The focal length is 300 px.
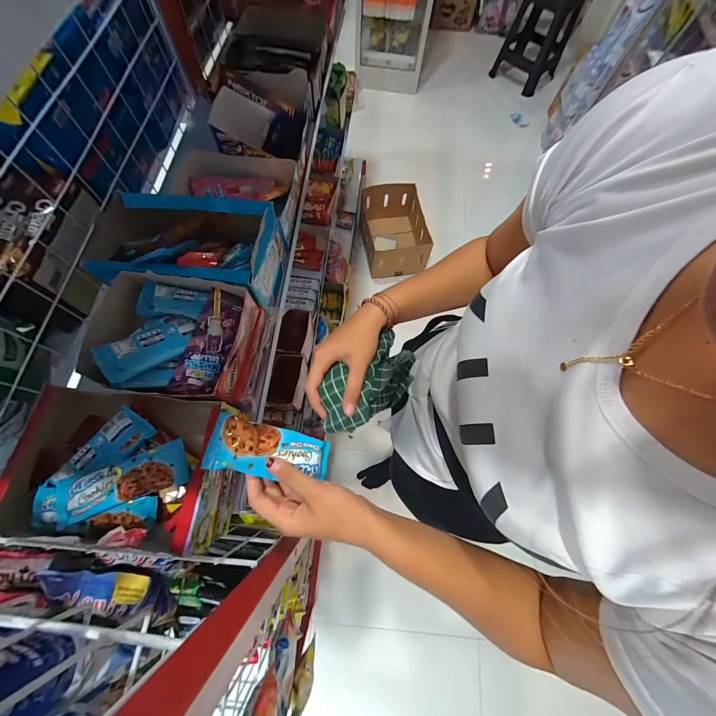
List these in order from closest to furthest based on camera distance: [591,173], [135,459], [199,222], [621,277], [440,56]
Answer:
1. [621,277]
2. [591,173]
3. [135,459]
4. [199,222]
5. [440,56]

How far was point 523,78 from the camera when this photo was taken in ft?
6.655

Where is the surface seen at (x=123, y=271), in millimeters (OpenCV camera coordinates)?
(-310, -114, 399)

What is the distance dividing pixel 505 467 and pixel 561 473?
4.3 cm

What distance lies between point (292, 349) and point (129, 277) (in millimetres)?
404

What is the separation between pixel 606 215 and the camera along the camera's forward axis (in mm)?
189

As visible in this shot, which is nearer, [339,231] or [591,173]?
[591,173]

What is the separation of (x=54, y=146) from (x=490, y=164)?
2319 mm

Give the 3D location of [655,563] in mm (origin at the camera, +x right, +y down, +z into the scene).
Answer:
(148, 102, 150)

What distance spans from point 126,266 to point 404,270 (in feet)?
4.162

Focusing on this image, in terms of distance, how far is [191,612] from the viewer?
0.422m

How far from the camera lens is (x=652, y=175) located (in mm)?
172

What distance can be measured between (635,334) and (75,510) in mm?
504

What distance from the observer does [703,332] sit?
0.151 metres

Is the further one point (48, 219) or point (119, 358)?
point (48, 219)

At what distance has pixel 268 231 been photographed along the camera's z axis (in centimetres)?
43.2

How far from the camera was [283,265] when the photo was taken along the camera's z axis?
1.689ft

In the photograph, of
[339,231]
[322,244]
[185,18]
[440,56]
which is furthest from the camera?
[440,56]

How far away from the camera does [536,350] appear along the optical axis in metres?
0.226

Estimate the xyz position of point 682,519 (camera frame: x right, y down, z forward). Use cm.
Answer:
(15.7, 7.8, 14.6)

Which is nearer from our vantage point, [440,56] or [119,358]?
[119,358]

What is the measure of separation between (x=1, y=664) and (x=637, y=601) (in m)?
0.317

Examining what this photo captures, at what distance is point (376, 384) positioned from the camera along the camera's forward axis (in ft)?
1.183
